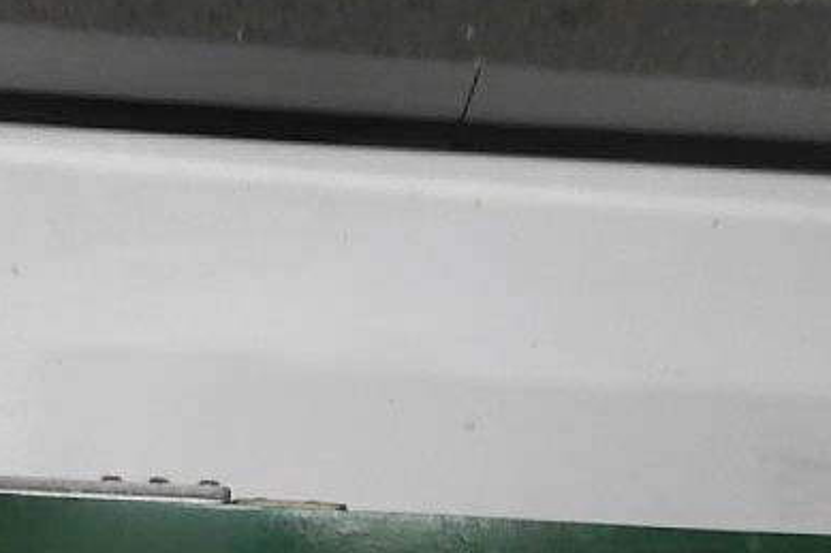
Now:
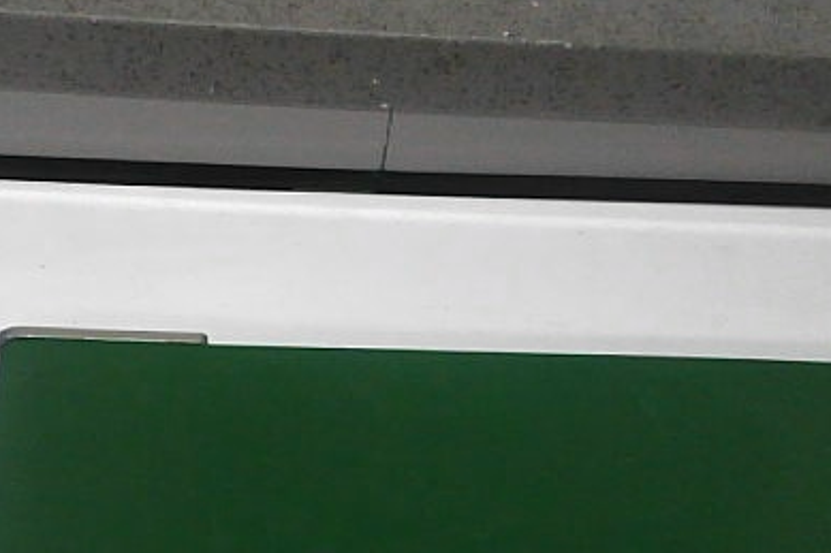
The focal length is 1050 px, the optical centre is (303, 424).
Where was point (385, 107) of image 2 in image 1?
[478, 60]
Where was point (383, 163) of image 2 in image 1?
[463, 115]
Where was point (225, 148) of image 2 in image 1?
[255, 92]
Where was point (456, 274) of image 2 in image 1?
[551, 287]
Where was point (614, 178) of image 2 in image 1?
[769, 139]
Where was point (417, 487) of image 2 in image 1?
out of view
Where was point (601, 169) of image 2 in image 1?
[755, 132]
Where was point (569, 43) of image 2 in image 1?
out of view
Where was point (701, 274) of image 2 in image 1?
out of view
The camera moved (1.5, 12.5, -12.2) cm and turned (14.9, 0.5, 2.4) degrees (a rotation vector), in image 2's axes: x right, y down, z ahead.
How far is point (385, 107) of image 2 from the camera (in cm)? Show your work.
In image 1: (478, 60)
Lens distortion: small
Without the rotation = (478, 60) rotated by (-14.9, -0.5, -2.4) degrees = (450, 340)
Parallax in y = 340 - 107 = 233 px
Pixels from centre = 340 - 424 = -84 px
Depth = (focal length * move down - pixels from centre * move ahead) / parallax = (1050 * 12.5 - (-84) * (-12.2)) / 233 = (13125 - 1024.8) / 233 = 12100.2 / 233 = 51.9 cm
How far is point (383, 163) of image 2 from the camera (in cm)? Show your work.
In image 1: (463, 115)
Lens distortion: small
Without the rotation = (463, 115) rotated by (-14.9, -0.5, -2.4) degrees = (440, 391)
Parallax in y = 391 - 163 = 228 px
Pixels from centre = 391 - 424 = -33 px
Depth = (focal length * move down - pixels from centre * move ahead) / parallax = (1050 * 12.5 - (-33) * (-12.2)) / 228 = (13125 - 402.6) / 228 = 12722.4 / 228 = 55.8 cm
